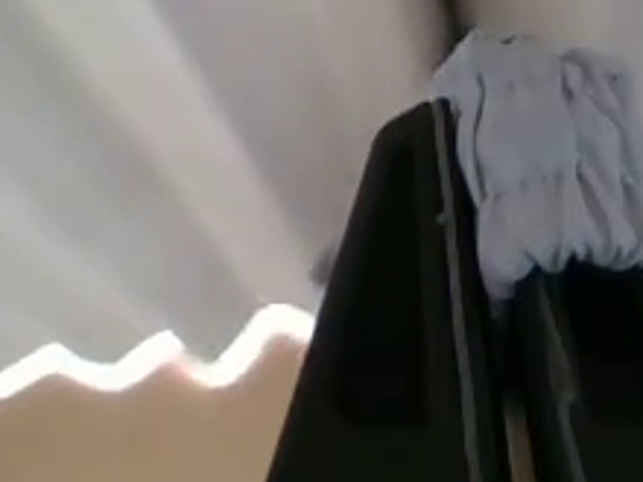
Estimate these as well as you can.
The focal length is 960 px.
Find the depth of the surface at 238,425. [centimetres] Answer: 140.7 centimetres.
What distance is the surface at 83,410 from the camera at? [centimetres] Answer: 148.9 centimetres.
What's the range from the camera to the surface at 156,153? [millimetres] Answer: 1012 millimetres.
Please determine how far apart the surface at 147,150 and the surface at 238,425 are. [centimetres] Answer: 54.0 centimetres.
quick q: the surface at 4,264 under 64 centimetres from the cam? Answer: Nope.
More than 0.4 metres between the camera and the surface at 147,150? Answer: Yep.
